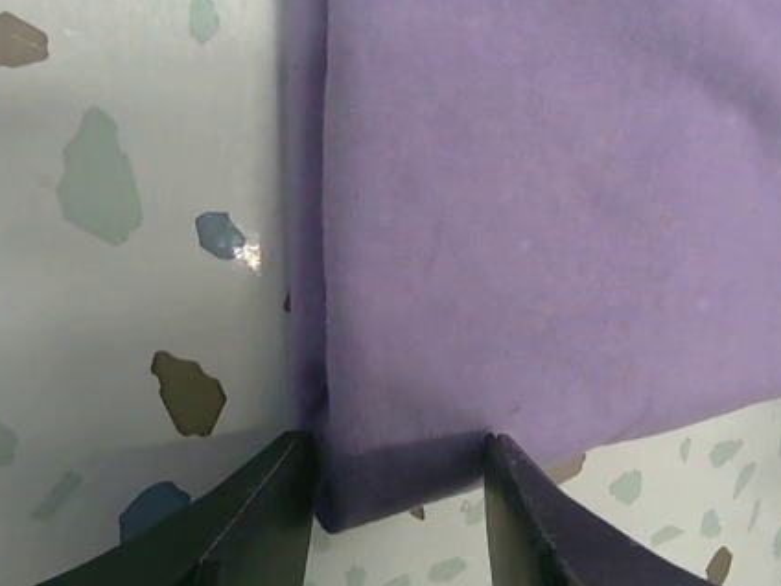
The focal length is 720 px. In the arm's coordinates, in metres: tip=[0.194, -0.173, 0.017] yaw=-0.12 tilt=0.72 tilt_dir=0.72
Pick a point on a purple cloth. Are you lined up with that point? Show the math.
Purple cloth: pixel (641, 117)
Spot straight below the gripper: (395, 444)
Error right in the picture ≈ 0.062 m
Error up in the picture ≈ 0.064 m
Picture right, in the arm's axes = (cos(yaw), sin(yaw)) = (cos(-0.12), sin(-0.12)) = (0.993, -0.120)
Picture up, in the arm's axes = (-sin(yaw), cos(yaw)) = (0.120, 0.993)
Move = error right × picture right + error up × picture up = 0.062 × (0.993, -0.120) + 0.064 × (0.120, 0.993) = (0.069, 0.056) m
Goal = tip + move = (0.194, -0.173) + (0.069, 0.056) = (0.263, -0.117) m
Length of the move = √(0.069² + 0.056²) = 0.089 m
Lined up (within 0.02 m)? 0.089 ≥ 0.02, so no
